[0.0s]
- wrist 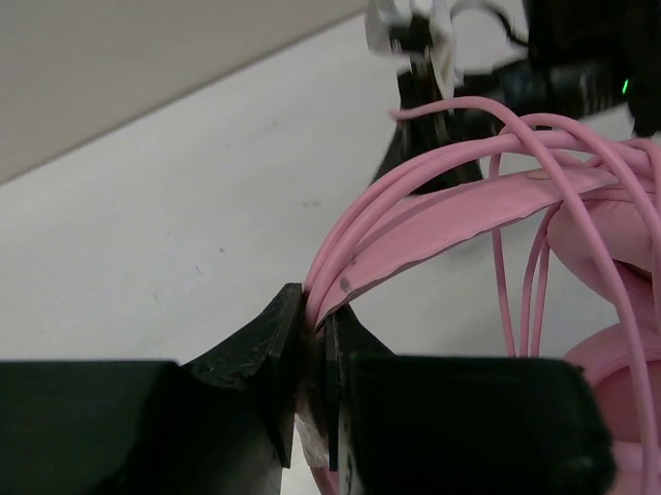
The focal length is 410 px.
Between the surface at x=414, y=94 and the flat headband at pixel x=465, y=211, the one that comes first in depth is the flat headband at pixel x=465, y=211.
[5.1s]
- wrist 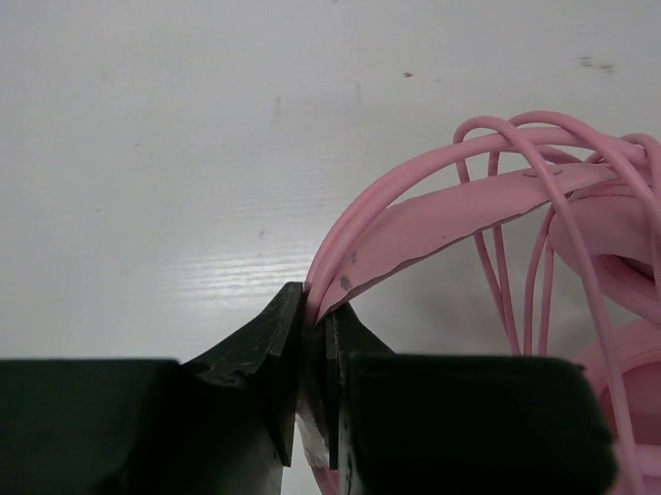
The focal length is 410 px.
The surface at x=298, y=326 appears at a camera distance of 11.1 centimeters.
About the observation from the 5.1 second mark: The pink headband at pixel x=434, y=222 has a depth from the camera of 12.8 centimeters.
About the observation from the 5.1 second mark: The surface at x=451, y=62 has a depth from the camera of 30.8 centimeters.
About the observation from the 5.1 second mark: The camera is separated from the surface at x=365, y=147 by 31.1 centimeters.
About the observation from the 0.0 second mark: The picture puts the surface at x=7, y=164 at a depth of 61.9 centimeters.
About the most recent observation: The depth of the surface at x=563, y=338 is 28.4 centimeters.
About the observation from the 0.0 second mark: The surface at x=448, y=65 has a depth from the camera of 24.7 centimeters.
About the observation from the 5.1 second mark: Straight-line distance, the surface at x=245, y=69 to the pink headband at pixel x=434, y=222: 26.2 centimeters.
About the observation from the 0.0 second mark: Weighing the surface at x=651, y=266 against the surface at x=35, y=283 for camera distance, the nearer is the surface at x=651, y=266.
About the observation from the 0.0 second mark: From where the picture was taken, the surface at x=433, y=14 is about 22.4 centimeters away.
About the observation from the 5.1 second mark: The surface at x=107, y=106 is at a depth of 33.8 centimeters.
